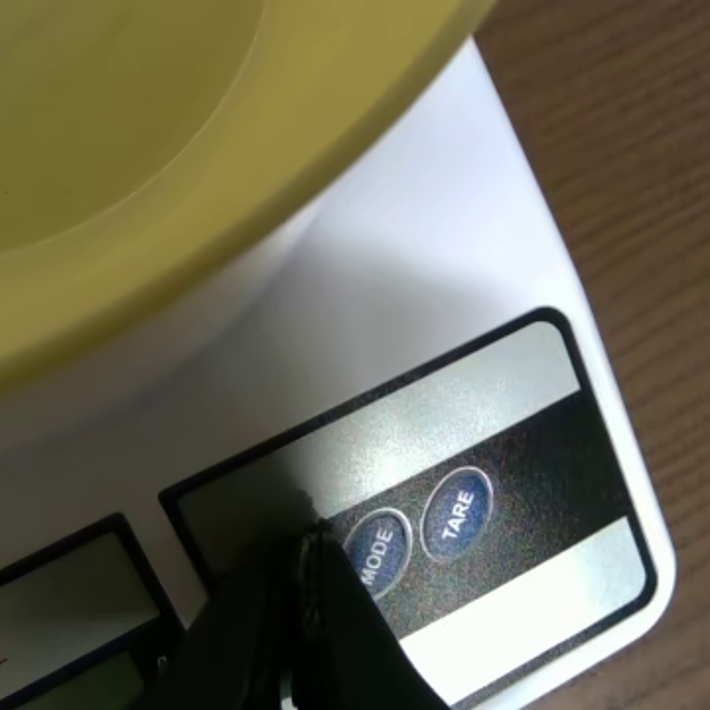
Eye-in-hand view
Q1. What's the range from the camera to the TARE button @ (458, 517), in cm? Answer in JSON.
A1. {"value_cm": 10.0}

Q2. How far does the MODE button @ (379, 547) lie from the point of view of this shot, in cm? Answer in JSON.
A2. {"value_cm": 9.8}

